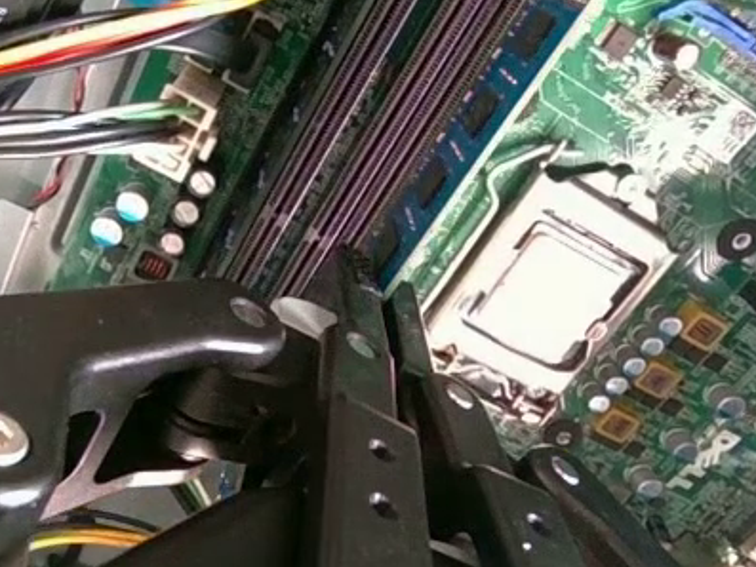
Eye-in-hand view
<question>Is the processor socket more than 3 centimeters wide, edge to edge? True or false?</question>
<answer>true</answer>
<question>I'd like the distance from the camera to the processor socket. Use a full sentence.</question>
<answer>Measured from the camera, the processor socket is 19.5 centimeters away.</answer>
